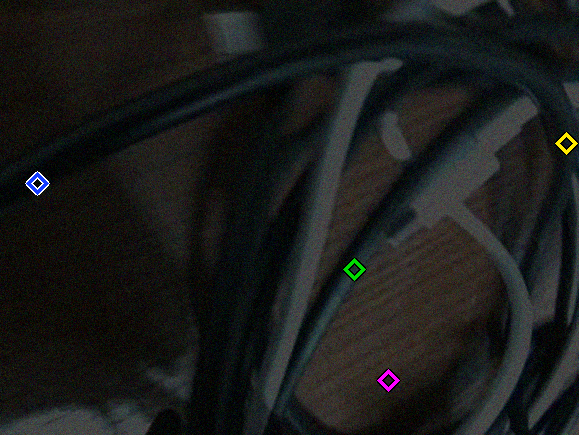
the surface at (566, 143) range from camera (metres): 0.137
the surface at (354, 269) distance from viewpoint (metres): 0.117
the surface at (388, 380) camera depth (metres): 0.143
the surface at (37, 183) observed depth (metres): 0.075
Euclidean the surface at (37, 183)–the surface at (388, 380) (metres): 0.103
